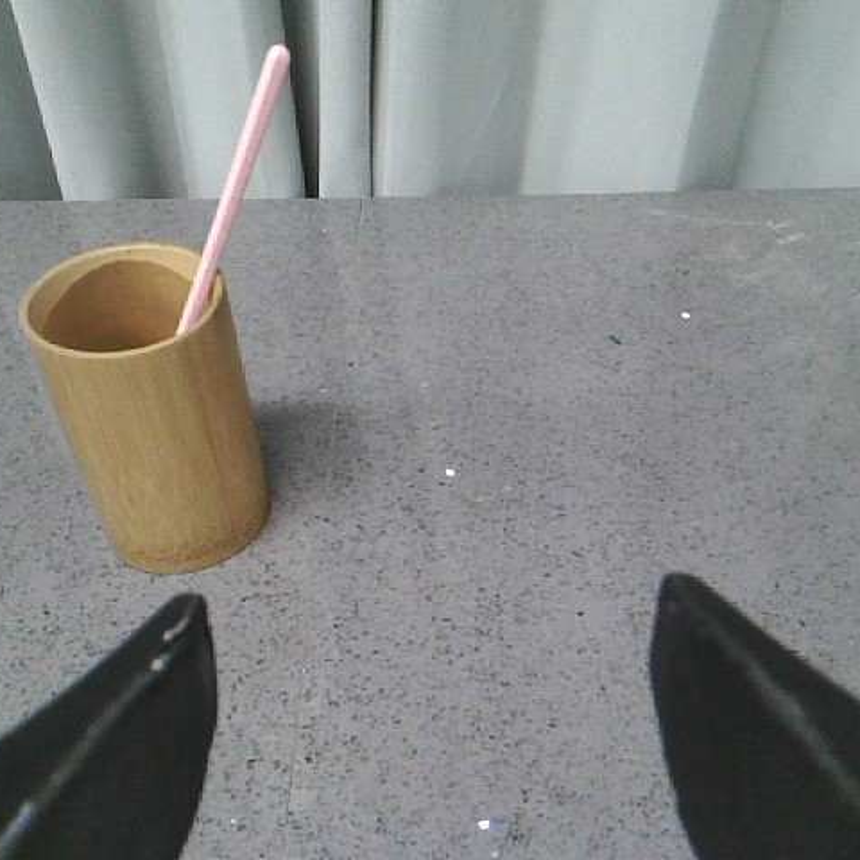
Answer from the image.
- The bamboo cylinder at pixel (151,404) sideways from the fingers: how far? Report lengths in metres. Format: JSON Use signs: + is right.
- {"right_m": -0.110}
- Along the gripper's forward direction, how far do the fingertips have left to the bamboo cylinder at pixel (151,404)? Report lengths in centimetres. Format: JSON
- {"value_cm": 22.0}
